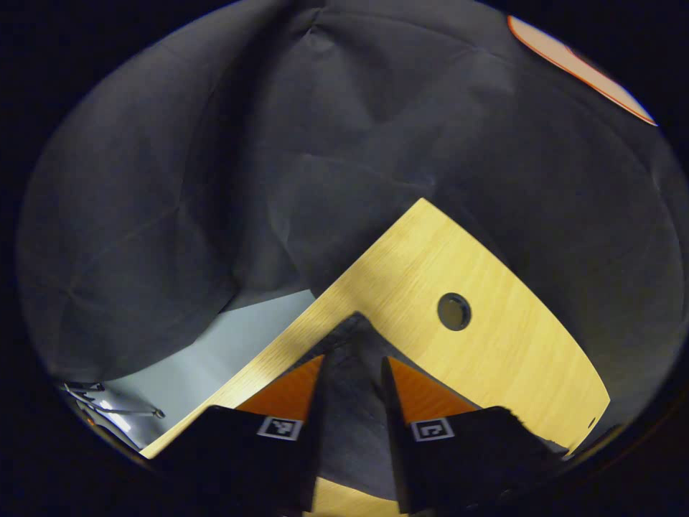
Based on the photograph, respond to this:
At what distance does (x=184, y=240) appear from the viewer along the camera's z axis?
43.2 cm

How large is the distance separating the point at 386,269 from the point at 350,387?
0.538ft

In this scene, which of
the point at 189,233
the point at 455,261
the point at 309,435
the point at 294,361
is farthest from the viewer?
the point at 189,233

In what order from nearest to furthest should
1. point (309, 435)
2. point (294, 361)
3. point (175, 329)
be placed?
point (309, 435) → point (294, 361) → point (175, 329)

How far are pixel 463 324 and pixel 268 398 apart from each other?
27.0 centimetres

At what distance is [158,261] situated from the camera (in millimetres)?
396

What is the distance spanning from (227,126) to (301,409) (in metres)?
0.452

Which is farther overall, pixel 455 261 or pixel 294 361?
pixel 455 261

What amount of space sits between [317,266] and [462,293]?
481mm

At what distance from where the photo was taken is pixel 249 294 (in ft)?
2.805

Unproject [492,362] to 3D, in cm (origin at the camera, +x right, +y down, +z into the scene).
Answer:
(20.8, 16.8, 24.4)

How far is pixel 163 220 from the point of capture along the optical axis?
34.7cm

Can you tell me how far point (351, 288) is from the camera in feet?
0.860

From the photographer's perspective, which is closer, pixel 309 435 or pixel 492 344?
pixel 309 435

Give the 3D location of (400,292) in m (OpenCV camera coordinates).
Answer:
(0.069, 0.047, 0.271)

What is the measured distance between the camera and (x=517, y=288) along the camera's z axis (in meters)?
0.313

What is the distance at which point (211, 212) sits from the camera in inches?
17.61

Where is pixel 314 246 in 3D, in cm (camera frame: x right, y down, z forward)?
(-8.4, -3.8, 64.3)

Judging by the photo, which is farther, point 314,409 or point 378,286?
point 378,286

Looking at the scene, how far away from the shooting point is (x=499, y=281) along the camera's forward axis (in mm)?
312

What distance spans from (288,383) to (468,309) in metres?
0.267

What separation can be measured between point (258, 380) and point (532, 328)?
1.385 ft

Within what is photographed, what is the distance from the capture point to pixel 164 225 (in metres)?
0.355
